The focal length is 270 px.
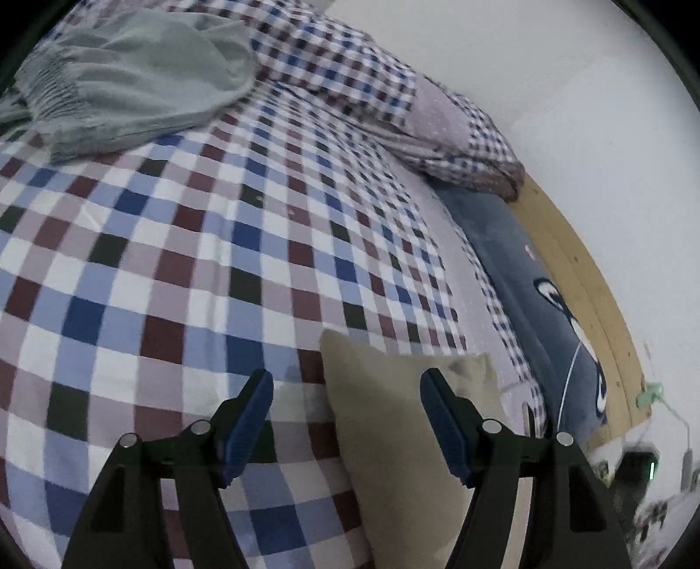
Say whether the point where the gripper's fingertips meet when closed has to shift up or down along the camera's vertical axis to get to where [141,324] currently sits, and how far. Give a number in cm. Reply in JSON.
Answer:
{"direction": "up", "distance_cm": 2.3}

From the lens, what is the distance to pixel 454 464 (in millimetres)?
70

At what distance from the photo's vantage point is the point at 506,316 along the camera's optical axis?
652mm

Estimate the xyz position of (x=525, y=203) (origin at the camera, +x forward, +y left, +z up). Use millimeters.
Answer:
(930, -790, 434)

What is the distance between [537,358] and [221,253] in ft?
2.38

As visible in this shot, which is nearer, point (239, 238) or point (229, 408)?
point (229, 408)

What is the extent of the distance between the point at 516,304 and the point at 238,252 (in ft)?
2.40

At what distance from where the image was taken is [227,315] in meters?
0.15

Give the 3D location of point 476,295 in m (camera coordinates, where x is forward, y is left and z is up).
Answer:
(0.548, -0.292, 0.016)

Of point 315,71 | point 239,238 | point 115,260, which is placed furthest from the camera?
point 315,71

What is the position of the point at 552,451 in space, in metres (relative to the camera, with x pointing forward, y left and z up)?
(0.057, -0.067, -0.048)

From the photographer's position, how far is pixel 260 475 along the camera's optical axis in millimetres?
112

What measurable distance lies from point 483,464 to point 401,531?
0.365ft

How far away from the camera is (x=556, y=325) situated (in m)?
0.56

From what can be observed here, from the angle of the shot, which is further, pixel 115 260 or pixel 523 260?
pixel 523 260

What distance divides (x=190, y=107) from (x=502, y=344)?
0.68 m

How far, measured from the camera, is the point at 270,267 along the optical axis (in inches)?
7.77

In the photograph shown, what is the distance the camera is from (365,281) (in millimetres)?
275

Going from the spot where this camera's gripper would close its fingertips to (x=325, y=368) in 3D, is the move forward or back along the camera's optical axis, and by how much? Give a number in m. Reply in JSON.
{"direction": "forward", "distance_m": 0.040}

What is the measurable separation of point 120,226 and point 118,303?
0.06 meters

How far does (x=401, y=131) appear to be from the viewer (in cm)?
61.5

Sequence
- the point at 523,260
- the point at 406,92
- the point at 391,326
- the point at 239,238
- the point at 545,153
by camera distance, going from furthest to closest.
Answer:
1. the point at 545,153
2. the point at 523,260
3. the point at 406,92
4. the point at 391,326
5. the point at 239,238

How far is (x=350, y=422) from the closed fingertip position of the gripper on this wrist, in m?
0.04

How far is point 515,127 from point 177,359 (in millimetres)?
1659

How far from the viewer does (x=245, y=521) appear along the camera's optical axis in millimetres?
89

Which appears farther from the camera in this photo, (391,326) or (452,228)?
(452,228)

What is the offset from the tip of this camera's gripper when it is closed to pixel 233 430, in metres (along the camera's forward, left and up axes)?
(-0.059, 0.034, -0.004)
